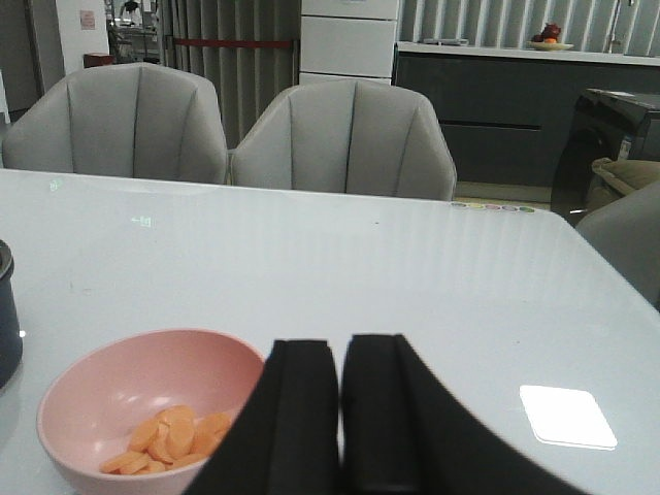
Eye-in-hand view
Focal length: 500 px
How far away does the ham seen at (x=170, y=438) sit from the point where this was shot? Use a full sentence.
From the lens, the ham seen at (x=170, y=438) is about 344 mm away.
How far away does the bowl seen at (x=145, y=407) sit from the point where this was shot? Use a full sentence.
From the lens, the bowl seen at (x=145, y=407) is about 369 mm away.
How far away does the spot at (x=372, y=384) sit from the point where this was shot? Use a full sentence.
From the lens, the spot at (x=372, y=384) is about 100 mm away.
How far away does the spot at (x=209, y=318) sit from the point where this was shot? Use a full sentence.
From the lens, the spot at (x=209, y=318) is about 497 mm away.
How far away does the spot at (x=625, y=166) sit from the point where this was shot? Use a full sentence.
From the lens, the spot at (x=625, y=166) is about 1518 mm away.
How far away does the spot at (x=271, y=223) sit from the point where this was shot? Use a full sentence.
From the lens, the spot at (x=271, y=223) is about 735 mm away.
